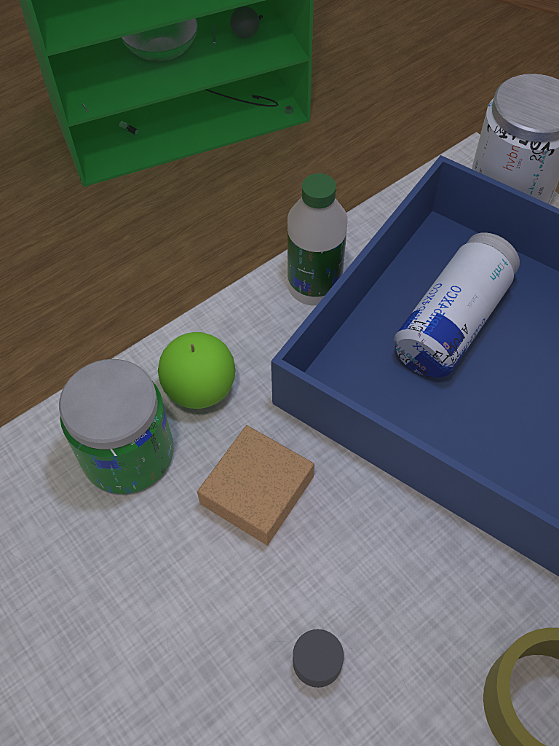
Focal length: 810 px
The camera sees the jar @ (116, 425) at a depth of 0.64 m.
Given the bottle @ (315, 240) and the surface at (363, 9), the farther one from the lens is the surface at (363, 9).
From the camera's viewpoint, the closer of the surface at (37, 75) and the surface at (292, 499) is the surface at (292, 499).
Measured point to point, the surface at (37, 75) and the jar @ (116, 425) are 1.70 m apart.
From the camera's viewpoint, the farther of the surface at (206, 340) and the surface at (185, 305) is the surface at (185, 305).
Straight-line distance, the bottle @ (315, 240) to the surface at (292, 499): 0.23 m.
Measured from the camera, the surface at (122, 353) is 0.79 m away.
